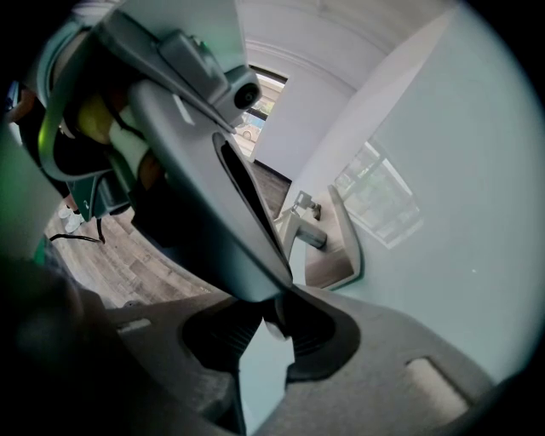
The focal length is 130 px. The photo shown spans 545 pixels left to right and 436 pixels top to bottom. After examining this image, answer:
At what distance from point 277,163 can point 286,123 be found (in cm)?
74.1

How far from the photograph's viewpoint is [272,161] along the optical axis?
241.9cm

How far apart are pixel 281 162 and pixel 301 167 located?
0.390 m

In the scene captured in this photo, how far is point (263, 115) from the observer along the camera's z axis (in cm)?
214.5

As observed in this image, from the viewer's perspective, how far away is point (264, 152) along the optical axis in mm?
2379

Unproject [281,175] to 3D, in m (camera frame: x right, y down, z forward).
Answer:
(0.150, -0.813, 2.498)

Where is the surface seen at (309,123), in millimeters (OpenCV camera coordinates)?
(600, -1564, 1863)

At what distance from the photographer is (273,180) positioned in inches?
92.40

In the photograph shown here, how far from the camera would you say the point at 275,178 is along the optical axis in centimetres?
241.2

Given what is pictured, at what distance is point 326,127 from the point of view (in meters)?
1.804

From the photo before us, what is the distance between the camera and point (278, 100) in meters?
1.784

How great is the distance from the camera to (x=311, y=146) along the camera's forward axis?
6.722 feet

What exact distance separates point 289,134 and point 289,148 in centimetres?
25.9

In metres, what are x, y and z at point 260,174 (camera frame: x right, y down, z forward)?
(-0.255, -0.794, 2.331)

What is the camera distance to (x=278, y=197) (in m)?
2.012
